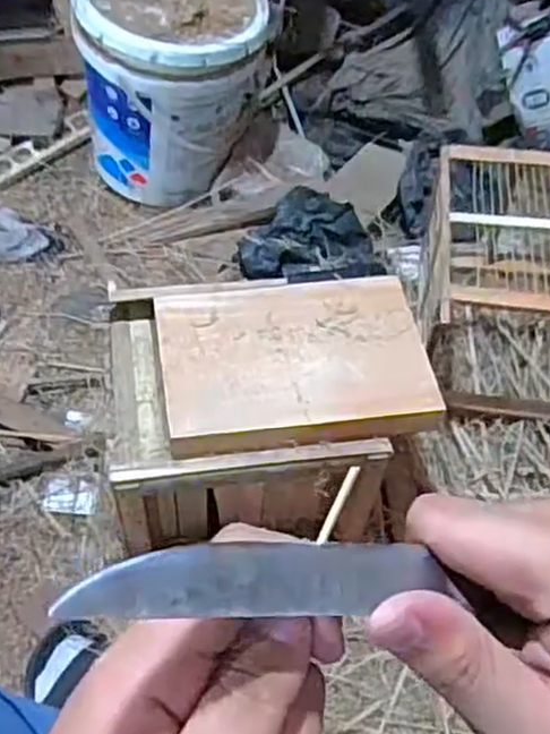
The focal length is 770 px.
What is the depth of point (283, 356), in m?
0.828
